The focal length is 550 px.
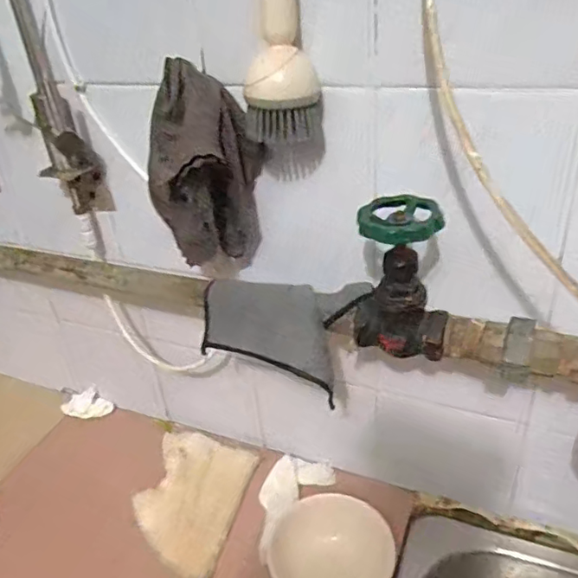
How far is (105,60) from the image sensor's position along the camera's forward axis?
0.53 meters

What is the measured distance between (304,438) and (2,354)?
1.941 ft

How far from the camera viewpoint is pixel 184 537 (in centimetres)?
62.6

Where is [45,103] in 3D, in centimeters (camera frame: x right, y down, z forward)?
(-23.7, -18.1, 53.9)

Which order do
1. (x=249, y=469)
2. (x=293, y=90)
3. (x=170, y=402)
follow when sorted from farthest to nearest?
(x=170, y=402) > (x=249, y=469) > (x=293, y=90)

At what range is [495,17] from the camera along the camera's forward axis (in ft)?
1.20

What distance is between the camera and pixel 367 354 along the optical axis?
1.901 feet

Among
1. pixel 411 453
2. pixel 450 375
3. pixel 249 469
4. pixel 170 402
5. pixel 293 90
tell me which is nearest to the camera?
pixel 293 90

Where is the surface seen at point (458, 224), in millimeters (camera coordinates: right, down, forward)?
(141, -54, 463)

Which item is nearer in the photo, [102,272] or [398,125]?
[398,125]

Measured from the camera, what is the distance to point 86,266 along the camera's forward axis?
58.4cm

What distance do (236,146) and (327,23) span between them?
122 mm

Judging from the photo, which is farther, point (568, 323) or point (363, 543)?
point (363, 543)

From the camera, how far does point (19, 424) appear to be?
2.801 feet

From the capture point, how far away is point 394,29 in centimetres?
40.3

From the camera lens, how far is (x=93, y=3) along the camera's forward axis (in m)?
0.49

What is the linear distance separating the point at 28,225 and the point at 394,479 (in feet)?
2.57

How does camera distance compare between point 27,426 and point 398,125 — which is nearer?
point 398,125

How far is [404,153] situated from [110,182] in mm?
320

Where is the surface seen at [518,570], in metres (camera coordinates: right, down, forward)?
(0.244, 0.299, 0.587)

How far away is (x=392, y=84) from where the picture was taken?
42.2 centimetres

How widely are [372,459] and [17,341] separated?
66.3 cm

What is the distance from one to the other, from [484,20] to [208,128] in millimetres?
216
